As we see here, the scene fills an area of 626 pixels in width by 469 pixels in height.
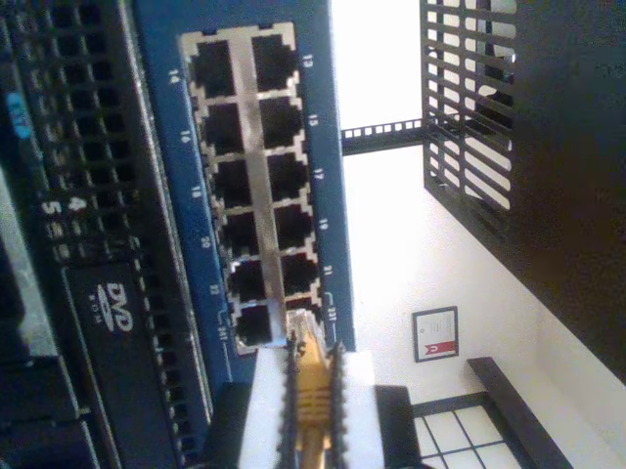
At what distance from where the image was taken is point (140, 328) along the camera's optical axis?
152 millimetres

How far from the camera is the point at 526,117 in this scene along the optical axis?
0.380m

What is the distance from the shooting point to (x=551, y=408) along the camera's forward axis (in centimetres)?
459.3

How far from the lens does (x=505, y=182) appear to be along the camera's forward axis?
0.443 m

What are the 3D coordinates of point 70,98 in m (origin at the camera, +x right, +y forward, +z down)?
(-0.053, 0.129, -0.029)

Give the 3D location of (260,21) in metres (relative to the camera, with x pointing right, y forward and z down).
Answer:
(-0.014, 0.139, -0.049)

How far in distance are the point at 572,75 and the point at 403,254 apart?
13.385 feet

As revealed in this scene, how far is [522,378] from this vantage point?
4899 mm

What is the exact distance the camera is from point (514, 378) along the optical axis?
4916 mm

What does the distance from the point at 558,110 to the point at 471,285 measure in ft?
14.569

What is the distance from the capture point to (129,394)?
0.159 meters

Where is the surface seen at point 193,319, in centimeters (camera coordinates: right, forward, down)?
(-3.4, 16.2, 2.4)

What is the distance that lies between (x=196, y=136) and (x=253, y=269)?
4.1 centimetres

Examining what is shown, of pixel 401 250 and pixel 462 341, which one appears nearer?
pixel 401 250

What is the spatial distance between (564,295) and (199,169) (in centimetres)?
28.8

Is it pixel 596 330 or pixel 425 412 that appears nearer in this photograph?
pixel 596 330

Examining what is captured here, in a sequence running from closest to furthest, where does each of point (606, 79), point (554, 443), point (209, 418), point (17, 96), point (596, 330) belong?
point (17, 96) < point (209, 418) < point (606, 79) < point (596, 330) < point (554, 443)

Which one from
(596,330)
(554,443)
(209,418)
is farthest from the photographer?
(554,443)

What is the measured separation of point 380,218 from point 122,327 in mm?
4091

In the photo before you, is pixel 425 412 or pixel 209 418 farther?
pixel 425 412

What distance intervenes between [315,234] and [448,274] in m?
4.485

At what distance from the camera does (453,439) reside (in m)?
4.485

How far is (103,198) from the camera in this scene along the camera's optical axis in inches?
5.42
